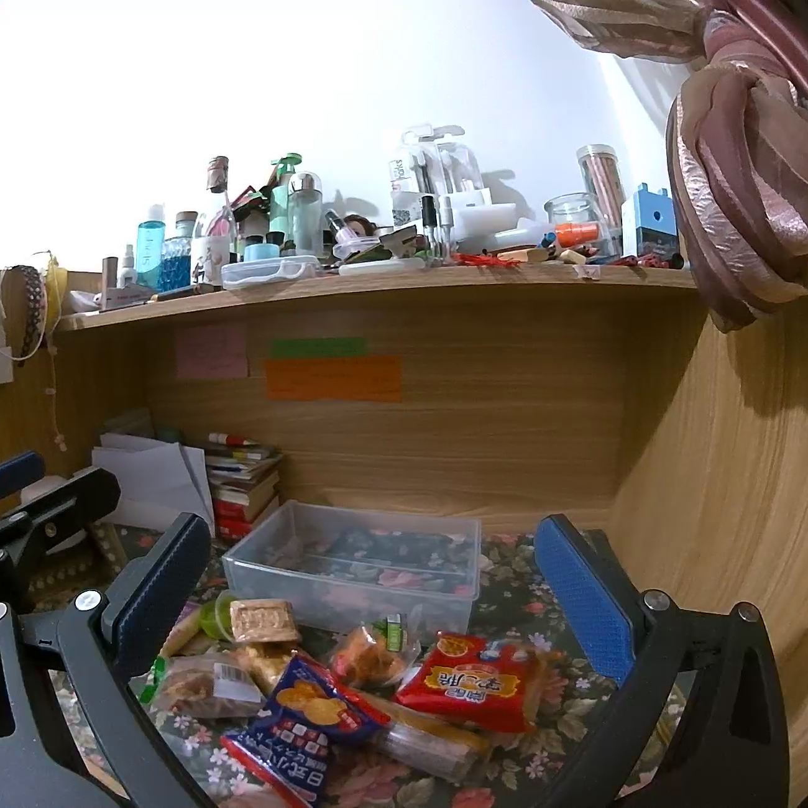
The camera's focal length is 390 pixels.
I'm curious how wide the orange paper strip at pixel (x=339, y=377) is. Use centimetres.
about 5.9 centimetres

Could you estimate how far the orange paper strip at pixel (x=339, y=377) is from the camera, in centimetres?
about 54.4 centimetres

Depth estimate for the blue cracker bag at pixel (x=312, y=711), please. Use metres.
about 0.192 metres

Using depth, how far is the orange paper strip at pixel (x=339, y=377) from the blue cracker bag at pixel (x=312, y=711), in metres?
about 0.428 metres

